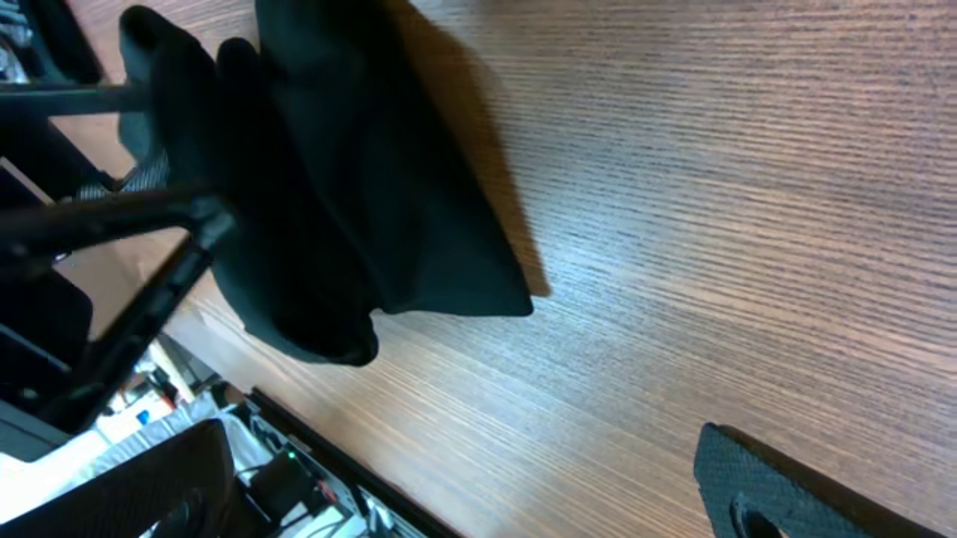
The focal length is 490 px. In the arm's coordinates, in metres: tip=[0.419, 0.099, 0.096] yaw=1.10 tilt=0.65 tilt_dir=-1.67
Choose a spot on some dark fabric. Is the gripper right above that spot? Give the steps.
Dark fabric: pixel (304, 126)
Spot straight below the gripper: (658, 216)
Gap right in the image ~ -0.131 m
Gap up in the image ~ 0.014 m
Image right, in the arm's axes = (cos(yaw), sin(yaw)) = (cos(1.10), sin(1.10)) = (0.454, 0.891)
Image up, in the arm's axes = (-sin(yaw), cos(yaw)) = (-0.891, 0.454)
Move = gap right * image right + gap up * image up = -0.131 * (0.454, 0.891) + 0.014 * (-0.891, 0.454) = (-0.072, -0.110) m
Goal = tip + move = (0.419, 0.099) + (-0.072, -0.110) = (0.347, -0.011) m
Length of the move = sqrt((-0.072)**2 + (-0.110)**2) = 0.131 m
Lined up (within 0.02 m)? 0.131 >= 0.02, so no
